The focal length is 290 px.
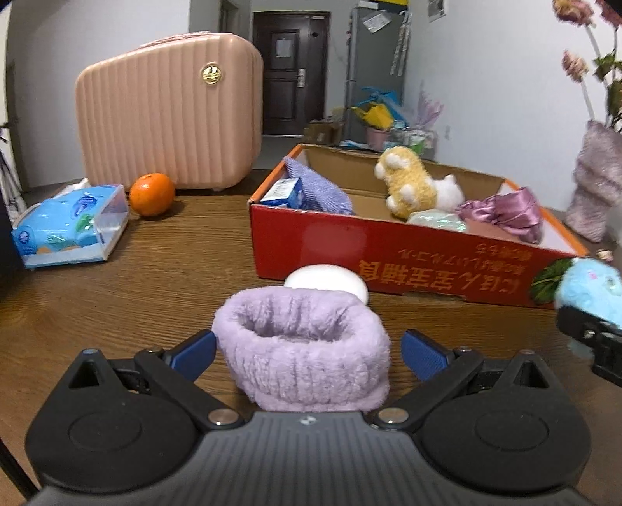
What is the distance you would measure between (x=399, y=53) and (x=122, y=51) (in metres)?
2.663

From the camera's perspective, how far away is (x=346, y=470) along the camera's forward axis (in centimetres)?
4.3

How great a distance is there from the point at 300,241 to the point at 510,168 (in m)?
1.170

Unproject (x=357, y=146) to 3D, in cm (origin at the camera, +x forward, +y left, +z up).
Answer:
(261.2, -45.7, 109.4)

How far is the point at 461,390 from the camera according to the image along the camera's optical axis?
7.4cm

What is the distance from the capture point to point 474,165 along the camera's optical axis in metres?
1.264

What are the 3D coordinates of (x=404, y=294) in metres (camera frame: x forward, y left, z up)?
(0.241, -0.082, -0.029)

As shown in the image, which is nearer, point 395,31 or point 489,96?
point 489,96

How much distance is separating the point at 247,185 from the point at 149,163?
0.160m

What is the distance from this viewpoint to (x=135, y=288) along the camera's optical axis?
232 millimetres

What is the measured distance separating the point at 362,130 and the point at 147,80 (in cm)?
265.3

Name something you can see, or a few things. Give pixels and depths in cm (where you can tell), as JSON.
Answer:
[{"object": "wooden table", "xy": [156, 280], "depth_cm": 24.2}, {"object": "pink suitcase", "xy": [167, 113], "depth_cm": 32.7}, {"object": "blue tissue pack", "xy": [70, 226], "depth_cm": 22.8}, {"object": "white foam round", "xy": [327, 278], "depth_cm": 20.4}, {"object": "fluffy lilac band", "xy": [303, 350]}]

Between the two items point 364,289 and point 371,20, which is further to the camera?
point 371,20

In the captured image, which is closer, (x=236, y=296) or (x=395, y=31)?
(x=236, y=296)

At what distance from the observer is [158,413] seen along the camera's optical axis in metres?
0.055

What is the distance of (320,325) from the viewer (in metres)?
0.146

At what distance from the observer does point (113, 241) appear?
0.281 m

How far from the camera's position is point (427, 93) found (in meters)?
1.824
